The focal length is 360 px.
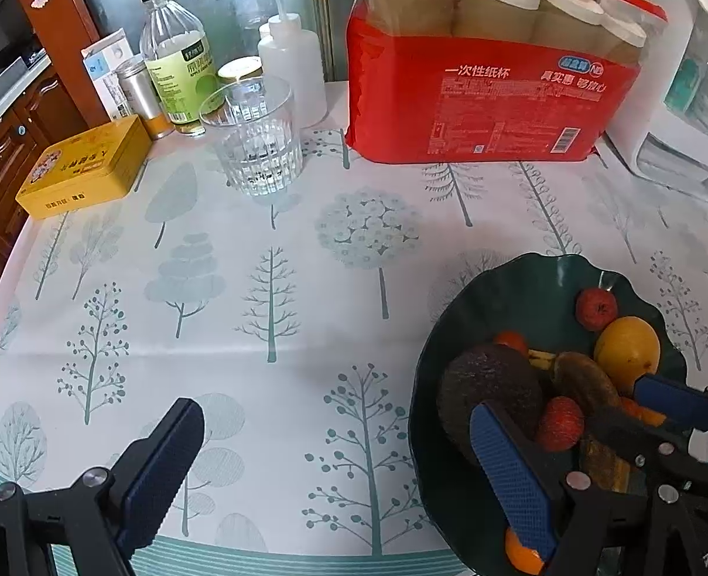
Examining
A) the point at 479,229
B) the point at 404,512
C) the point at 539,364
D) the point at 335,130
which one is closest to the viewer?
the point at 404,512

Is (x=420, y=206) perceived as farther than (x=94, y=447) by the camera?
Yes

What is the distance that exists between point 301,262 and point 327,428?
0.426 ft

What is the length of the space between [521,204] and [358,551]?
315 millimetres

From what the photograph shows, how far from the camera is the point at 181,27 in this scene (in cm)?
27.3

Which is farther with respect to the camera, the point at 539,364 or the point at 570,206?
the point at 570,206

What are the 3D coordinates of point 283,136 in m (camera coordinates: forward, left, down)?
(0.292, 0.060, -0.133)

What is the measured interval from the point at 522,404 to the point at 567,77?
267 millimetres

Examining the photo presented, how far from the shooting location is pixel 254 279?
0.28 meters

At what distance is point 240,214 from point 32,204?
0.31 metres

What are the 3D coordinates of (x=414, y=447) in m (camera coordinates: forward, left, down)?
(0.188, -0.035, 0.090)

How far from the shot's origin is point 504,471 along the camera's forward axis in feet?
0.28

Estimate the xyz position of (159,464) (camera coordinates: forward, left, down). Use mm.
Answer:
(76, 51, 46)

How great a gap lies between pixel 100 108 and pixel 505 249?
1.766ft

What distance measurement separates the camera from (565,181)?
0.33 meters

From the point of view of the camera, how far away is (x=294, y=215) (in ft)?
1.01

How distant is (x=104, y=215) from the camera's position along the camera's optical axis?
0.33m

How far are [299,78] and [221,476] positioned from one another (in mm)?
354

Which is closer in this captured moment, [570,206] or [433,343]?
[433,343]

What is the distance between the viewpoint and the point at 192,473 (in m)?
0.20

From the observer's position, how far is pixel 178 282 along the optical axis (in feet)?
0.91

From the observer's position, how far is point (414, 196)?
12.38 inches

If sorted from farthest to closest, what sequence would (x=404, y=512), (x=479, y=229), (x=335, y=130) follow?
(x=335, y=130) > (x=479, y=229) > (x=404, y=512)
